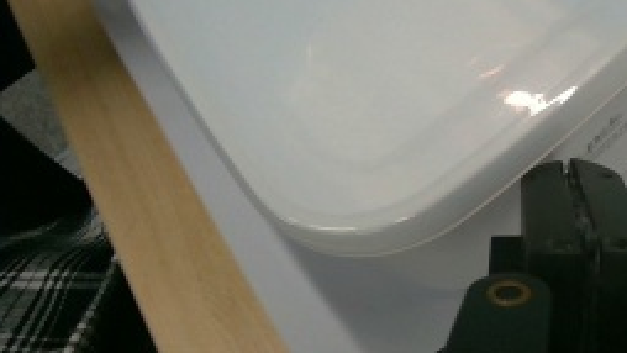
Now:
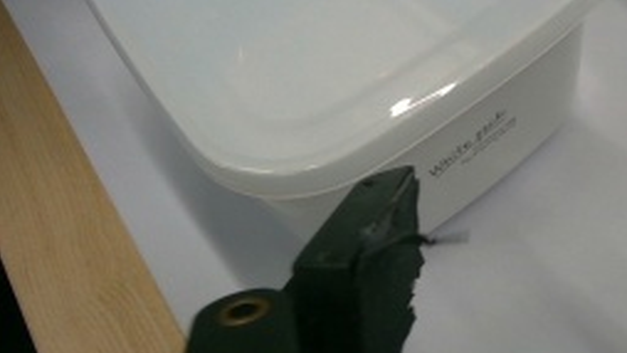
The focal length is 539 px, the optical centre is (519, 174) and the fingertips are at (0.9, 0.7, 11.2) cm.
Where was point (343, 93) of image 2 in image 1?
[435, 111]
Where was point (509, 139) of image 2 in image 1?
[624, 142]
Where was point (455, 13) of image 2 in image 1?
out of view
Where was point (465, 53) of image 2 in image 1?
[580, 45]
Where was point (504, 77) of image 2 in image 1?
out of view
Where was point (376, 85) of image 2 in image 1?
[480, 90]
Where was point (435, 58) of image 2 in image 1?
[547, 52]
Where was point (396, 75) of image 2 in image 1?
[503, 75]
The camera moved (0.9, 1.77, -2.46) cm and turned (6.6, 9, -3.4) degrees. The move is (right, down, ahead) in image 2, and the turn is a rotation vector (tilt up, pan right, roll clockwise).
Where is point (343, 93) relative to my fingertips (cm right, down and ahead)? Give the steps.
In image 1: (435, 111)
Lens distortion: small
With the camera's turn undone = (435, 111) rotated by (-6.6, -9, 3.4) degrees = (349, 165)
Disparity in y = 165 − 93 = 72 px
Pixels from centre = 165 − 174 = -9 px
Depth = (focal length × move down − pixels from centre × move ahead) / disparity = (539 × 1.77 − (-9) × (-2.46)) / 72 = (954.03 − 22.14) / 72 = 931.89 / 72 = 12.9 cm
Right of the camera = (x − centre x) × depth / focal length = (343 − 519) × 12.9 / 539 = -4.2 cm
Down from the camera = (y − centre y) × depth / focal length = (93 − 174) × 12.9 / 539 = -1.9 cm
Offset = (right, down, depth) − fingertips = (-4.2, -1.9, 12.9) − (0.9, 0.7, 11.2) = (-5.1, -2.6, 1.7) cm
Is that point where the fingertips would close? no
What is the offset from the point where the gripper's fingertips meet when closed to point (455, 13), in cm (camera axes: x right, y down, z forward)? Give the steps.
In image 1: out of view, so can't triangulate
Estimated depth ≈ 13.5 cm
Right of the camera = (x − centre x) × depth / focal length = (455 − 519) × 13.5 / 539 = -1.6 cm
Down from the camera = (y − centre y) × depth / focal length = (13 − 174) × 13.5 / 539 = -4.0 cm
Offset = (right, down, depth) − fingertips = (-1.6, -4.0, 13.5) − (0.9, 0.7, 11.2) = (-2.5, -4.7, 2.3) cm
Is that point where the fingertips would close? no
